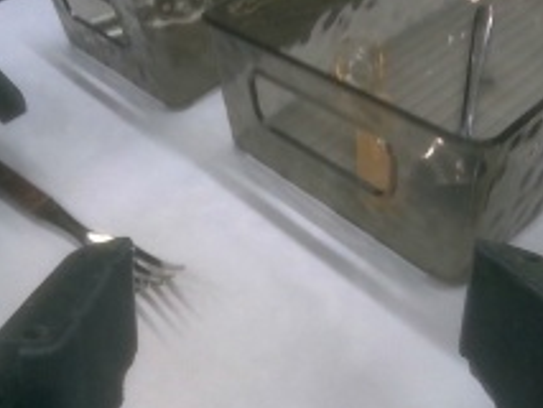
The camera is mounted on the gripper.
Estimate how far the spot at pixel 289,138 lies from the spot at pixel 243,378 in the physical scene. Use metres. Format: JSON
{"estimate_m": 0.111}
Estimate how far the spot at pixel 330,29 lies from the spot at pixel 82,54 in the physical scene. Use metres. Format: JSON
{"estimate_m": 0.192}
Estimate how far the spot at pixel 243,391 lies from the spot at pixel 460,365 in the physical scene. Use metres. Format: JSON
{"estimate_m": 0.081}
